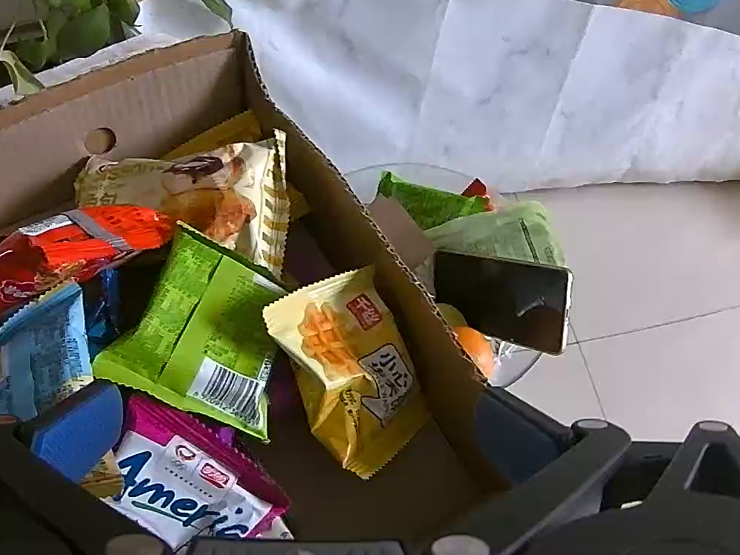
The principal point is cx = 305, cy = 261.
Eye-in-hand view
Q1. Roughly where is the pink packet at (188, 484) relative to the camera, in cm? Use x right, y up, z forward for the axes and give x, y, z.
A1. -3.8, -7.8, 17.9

Q2. in camera coordinates (x right, y up, z forward), what is the position of the small yellow pack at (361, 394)? use cm.
A2. 2.6, -5.4, 21.9

